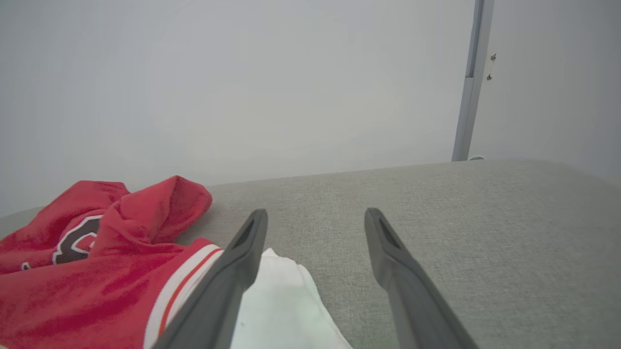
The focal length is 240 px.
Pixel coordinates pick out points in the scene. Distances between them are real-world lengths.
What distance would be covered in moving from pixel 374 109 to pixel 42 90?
0.68m

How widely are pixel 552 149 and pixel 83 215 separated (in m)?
0.89

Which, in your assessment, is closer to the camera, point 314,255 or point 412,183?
point 314,255

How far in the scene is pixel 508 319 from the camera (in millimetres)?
159

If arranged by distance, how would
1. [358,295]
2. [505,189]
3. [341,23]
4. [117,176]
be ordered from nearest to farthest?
1. [358,295]
2. [505,189]
3. [341,23]
4. [117,176]

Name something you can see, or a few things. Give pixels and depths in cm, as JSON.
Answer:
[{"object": "thin grey post", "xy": [468, 97], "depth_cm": 51.3}]

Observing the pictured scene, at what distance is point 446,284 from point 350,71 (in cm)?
39.4

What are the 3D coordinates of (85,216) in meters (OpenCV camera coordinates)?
(-0.199, 0.039, 0.208)

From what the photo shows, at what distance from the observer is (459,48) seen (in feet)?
1.44

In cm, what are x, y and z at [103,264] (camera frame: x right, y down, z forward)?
(-15.5, 6.9, 17.7)

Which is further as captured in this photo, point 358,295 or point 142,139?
point 142,139

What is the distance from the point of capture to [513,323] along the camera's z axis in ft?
0.51

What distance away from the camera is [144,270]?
182mm

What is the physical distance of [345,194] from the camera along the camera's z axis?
31.5cm

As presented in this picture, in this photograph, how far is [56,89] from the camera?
466 millimetres

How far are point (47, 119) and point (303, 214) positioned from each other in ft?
2.05

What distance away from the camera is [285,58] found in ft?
1.47

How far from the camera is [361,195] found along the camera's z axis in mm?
308
